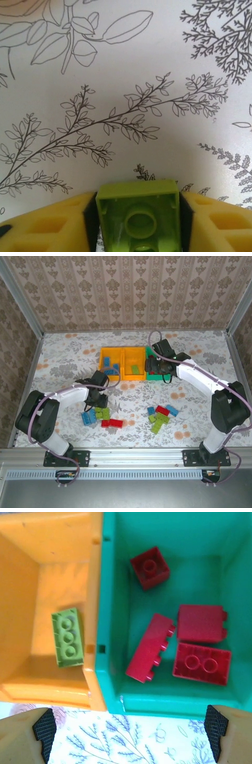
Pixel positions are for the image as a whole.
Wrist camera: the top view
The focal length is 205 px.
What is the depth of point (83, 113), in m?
0.085
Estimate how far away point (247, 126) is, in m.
0.085
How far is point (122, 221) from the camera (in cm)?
8.7
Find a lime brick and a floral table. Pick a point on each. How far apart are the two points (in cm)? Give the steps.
Lime brick: at (138, 210), depth: about 8.3 cm
Floral table: at (122, 68), depth: about 8.0 cm
Difference across the image: about 5.7 cm
Depth difference = 8.3 - 8.0 = 0.3 cm
Distance = sqrt(difference across the image^2 + depth difference^2) = sqrt(5.7^2 + 0.3^2) = 5.7 cm
